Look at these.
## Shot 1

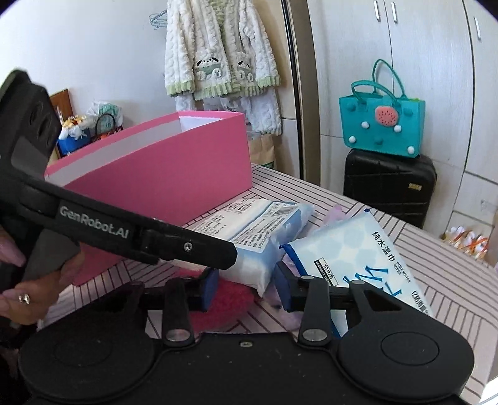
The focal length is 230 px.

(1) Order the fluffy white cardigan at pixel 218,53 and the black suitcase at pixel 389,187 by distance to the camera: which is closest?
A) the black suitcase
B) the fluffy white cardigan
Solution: A
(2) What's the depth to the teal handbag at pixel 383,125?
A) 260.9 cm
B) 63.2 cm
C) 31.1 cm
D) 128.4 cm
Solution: B
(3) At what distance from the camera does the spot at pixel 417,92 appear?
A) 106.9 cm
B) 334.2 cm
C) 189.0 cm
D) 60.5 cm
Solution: D
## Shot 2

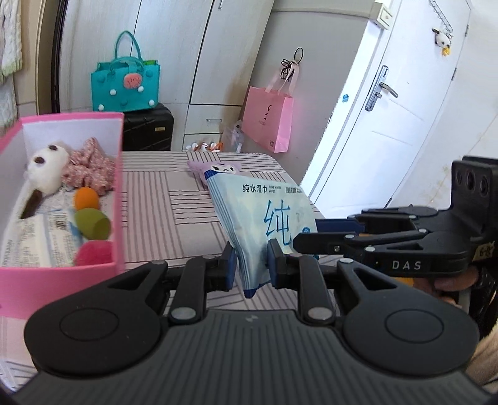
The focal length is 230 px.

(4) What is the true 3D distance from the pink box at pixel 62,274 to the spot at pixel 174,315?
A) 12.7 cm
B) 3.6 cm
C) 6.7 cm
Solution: A
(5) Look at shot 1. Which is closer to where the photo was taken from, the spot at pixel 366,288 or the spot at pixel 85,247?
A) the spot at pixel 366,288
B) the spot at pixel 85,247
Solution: A
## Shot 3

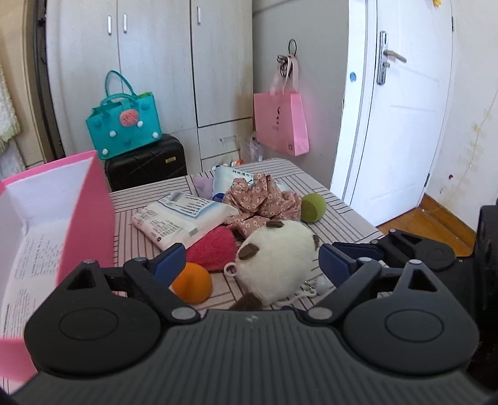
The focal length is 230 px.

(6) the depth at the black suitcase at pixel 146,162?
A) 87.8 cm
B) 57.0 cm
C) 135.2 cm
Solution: A
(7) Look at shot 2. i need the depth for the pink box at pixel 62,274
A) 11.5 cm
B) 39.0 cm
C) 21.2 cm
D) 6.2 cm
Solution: A
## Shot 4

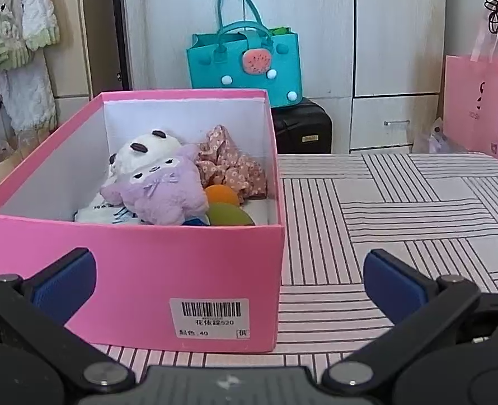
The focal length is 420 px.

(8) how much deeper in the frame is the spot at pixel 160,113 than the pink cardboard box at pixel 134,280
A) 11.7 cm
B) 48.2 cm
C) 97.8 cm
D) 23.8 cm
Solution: D
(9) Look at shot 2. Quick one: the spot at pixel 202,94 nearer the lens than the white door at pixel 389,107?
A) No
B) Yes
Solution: A
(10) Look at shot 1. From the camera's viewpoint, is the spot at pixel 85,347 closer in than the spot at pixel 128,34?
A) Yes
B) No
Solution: A
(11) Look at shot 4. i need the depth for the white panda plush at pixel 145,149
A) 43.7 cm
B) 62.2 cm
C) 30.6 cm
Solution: A
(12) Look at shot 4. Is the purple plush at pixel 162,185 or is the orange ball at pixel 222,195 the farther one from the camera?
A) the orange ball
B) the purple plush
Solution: A
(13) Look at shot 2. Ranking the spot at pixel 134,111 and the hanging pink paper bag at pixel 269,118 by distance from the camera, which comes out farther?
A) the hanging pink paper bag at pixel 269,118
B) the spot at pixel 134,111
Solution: A
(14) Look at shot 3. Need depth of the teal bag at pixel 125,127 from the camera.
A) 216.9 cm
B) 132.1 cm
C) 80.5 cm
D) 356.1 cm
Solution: C
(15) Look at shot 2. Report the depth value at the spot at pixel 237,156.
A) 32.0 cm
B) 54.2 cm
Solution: B
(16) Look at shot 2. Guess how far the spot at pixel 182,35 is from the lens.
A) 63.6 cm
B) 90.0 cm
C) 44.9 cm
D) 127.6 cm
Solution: B
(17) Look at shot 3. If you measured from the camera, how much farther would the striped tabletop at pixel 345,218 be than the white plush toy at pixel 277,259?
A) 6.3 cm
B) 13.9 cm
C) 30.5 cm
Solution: B
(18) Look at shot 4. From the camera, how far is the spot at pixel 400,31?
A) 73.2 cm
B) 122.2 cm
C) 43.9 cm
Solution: B
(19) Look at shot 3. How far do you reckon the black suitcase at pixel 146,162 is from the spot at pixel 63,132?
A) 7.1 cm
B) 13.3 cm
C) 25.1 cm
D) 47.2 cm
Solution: D
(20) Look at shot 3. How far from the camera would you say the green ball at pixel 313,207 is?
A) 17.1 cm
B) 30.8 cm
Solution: B
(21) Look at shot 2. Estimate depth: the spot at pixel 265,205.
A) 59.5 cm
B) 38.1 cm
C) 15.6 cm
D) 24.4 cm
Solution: C
